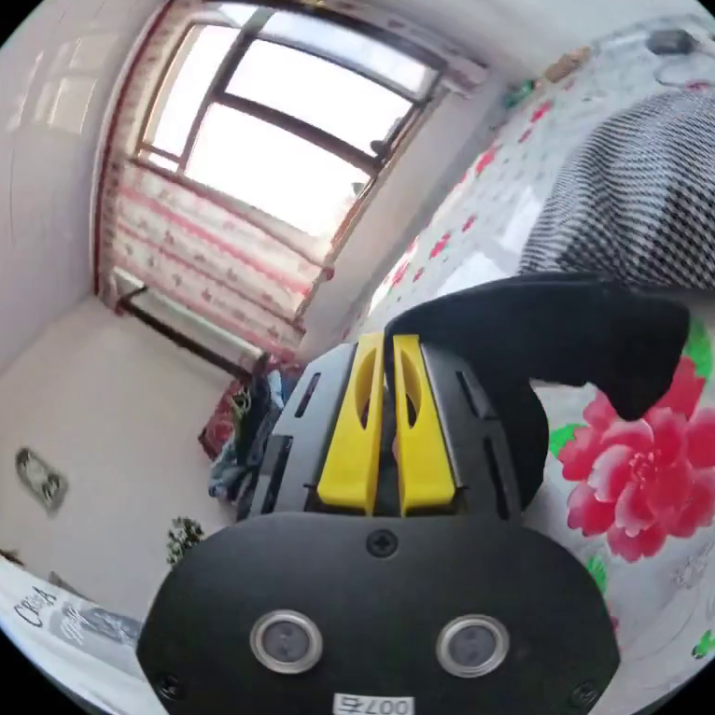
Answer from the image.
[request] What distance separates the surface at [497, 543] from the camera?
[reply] Depth: 0.043 meters.
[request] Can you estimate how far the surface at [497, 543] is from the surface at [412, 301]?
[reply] Best guess: 0.924 meters.
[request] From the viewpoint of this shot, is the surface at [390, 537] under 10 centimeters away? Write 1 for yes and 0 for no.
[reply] 1
